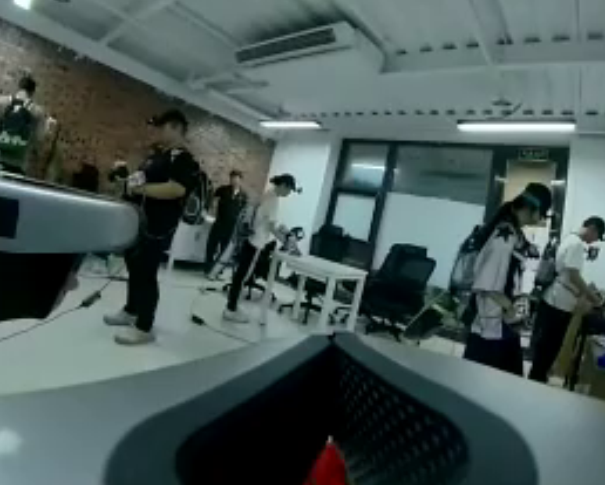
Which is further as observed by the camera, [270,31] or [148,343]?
[270,31]

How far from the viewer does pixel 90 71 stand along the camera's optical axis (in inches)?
156.40

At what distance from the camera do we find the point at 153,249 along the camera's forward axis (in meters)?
2.594

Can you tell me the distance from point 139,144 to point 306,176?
2387mm

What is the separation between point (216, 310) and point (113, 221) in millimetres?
3637

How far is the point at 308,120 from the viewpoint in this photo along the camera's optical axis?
4.831 metres

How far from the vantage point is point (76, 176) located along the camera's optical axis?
4101 millimetres

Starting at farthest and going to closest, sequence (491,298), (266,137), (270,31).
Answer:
1. (266,137)
2. (270,31)
3. (491,298)

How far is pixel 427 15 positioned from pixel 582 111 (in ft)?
7.083

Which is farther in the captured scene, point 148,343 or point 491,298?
point 148,343

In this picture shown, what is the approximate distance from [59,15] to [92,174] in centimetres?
206.4

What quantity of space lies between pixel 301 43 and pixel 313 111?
2.062m

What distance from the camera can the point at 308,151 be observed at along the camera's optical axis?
4.950m

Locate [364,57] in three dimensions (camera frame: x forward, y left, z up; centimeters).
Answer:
(277.8, -53.3, 160.9)

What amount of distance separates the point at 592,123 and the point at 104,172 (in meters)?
5.904

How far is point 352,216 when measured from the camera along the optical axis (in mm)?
4777

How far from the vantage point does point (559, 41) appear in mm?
2008

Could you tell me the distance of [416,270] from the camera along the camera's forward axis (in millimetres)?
3972

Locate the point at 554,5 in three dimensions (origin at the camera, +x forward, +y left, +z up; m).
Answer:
(1.692, -1.706, 1.537)

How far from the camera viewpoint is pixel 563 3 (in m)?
1.630

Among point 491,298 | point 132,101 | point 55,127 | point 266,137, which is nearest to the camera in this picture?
point 491,298

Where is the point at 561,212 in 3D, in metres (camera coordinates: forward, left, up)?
(3.349, -2.857, 0.233)

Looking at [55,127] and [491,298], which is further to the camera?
[55,127]
